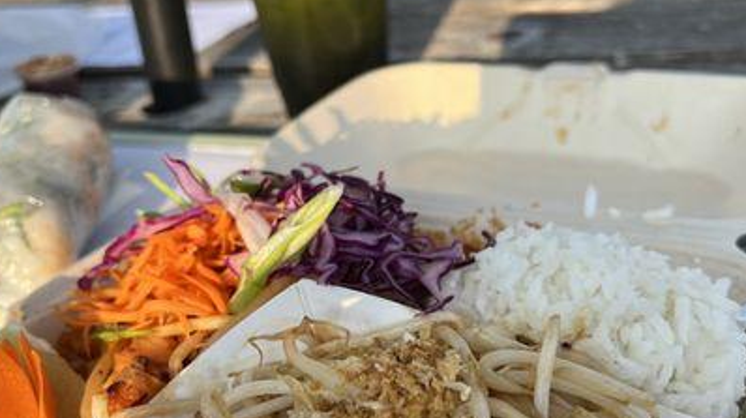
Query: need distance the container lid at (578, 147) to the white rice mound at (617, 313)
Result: Estimated: 15.9 centimetres.
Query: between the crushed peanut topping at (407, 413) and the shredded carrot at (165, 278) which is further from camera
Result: Farther: the shredded carrot
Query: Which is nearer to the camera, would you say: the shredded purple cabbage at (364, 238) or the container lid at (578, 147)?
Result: The shredded purple cabbage, by the look of it.
